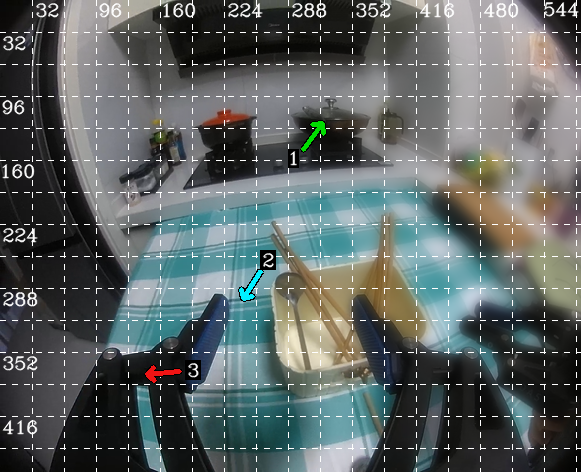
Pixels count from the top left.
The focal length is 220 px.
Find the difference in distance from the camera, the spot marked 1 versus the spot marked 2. ~312 millimetres.
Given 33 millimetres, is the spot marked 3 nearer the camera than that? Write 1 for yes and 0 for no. 0
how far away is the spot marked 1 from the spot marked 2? ~638 millimetres.
